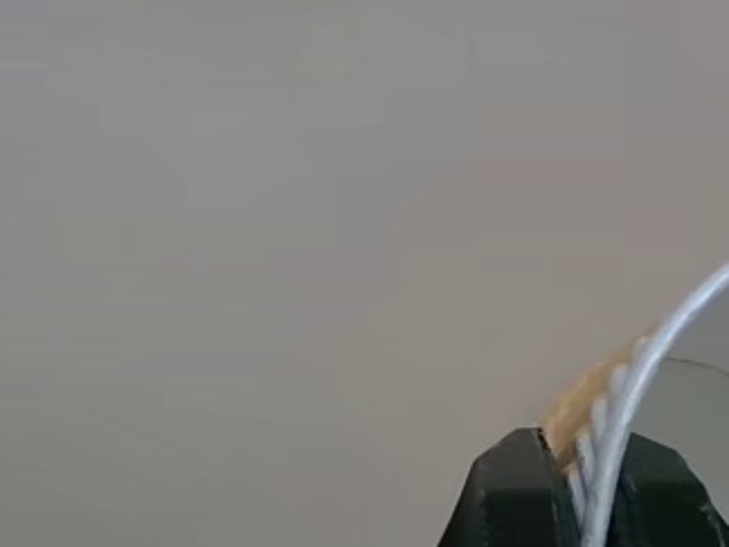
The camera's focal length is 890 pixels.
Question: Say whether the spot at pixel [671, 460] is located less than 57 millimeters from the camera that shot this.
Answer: no

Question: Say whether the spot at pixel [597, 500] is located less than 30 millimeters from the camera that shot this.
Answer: no

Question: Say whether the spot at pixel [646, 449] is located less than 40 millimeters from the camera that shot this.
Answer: no

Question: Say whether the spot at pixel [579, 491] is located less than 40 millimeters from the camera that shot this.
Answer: no

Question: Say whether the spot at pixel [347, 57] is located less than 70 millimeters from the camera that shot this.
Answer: no

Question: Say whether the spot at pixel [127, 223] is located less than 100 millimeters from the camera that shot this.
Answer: no

